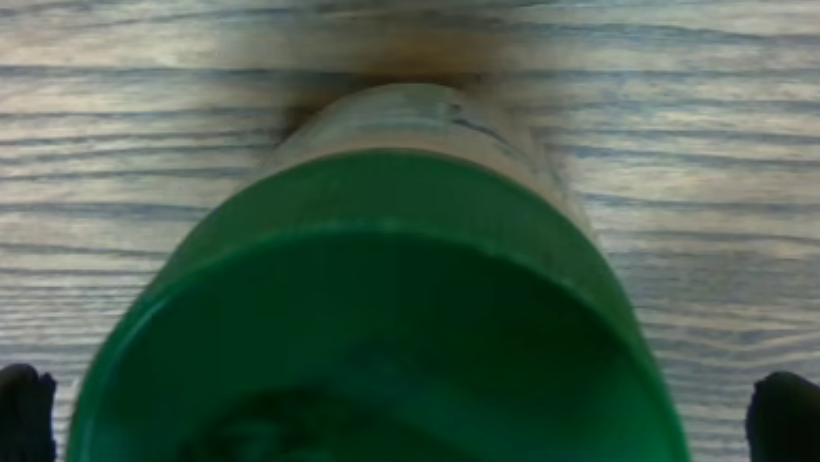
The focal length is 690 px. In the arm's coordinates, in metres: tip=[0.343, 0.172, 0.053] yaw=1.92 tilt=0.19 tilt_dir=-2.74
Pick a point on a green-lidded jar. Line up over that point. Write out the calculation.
Green-lidded jar: pixel (374, 368)
Spot straight below the gripper: (422, 244)
Gap right in the image ~ -0.003 m
Gap up in the image ~ 0.021 m (measured in the arm's xy plane; from this camera angle, the point appears below the landing spot)
Image right, in the arm's axes = (cos(yaw), sin(yaw)) = (cos(1.92), sin(1.92)) = (-0.342, 0.940)
Image up, in the arm's axes = (-sin(yaw), cos(yaw)) = (-0.940, -0.342)
Move = gap right * image right + gap up * image up = -0.003 * (-0.342, 0.940) + 0.021 * (-0.940, -0.342) = (-0.019, -0.010) m
Target = tip + move = (0.343, 0.172) + (-0.019, -0.010) = (0.324, 0.162) m
Length of the move = sqrt((-0.019)**2 + (-0.010)**2) = 0.021 m
Lined up already (within 0.02 m)? 0.021 >= 0.02, so no
